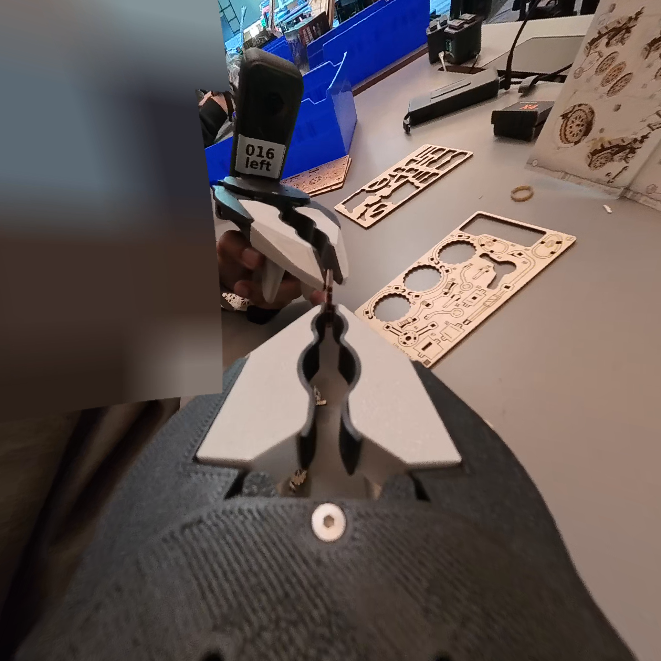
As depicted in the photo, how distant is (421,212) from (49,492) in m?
0.41

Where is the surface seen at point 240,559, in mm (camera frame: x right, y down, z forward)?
(-15, 37, 45)

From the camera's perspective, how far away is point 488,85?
0.40m

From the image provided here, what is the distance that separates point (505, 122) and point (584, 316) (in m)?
0.28

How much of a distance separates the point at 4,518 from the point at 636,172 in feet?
1.63

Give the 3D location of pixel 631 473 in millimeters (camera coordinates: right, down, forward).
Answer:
(146, 69, 134)

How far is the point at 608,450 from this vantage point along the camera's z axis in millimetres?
142

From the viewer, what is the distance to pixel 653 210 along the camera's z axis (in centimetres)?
21.0

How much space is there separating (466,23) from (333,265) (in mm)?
681

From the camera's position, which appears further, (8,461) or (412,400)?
(8,461)

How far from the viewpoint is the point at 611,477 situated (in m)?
0.14

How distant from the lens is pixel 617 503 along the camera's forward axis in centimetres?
13.0

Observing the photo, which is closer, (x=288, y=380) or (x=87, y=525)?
(x=288, y=380)

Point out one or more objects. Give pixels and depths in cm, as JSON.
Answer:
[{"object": "blue bin", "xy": [322, 118], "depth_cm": 43.8}]

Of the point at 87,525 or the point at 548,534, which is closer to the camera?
the point at 548,534

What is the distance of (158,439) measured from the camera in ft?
0.22

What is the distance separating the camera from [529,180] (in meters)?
0.28

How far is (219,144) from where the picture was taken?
49.0cm
